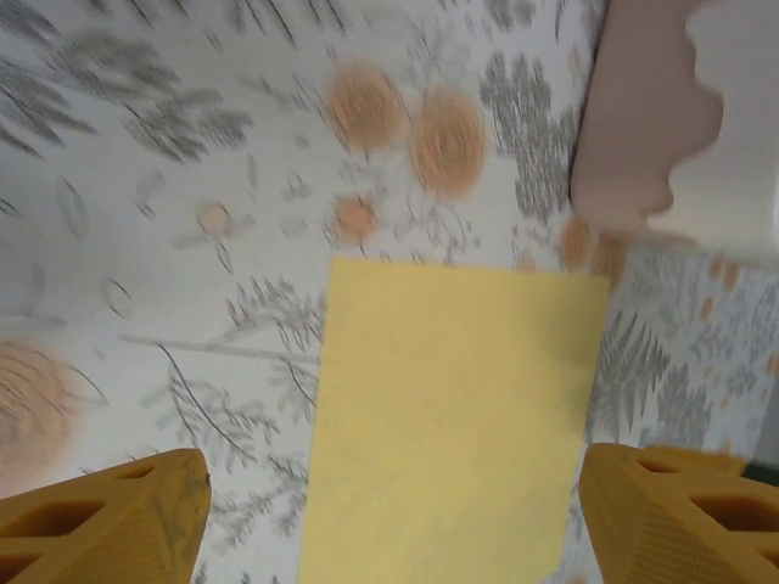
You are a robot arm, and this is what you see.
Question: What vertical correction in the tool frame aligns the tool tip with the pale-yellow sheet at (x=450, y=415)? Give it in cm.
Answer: It's 7.3 cm down in the gripper's frame.

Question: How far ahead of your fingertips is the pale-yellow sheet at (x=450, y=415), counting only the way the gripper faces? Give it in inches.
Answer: It's 4.1 in.

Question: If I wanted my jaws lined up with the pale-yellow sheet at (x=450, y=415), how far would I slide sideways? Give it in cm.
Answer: Roughly 2.7 cm right.

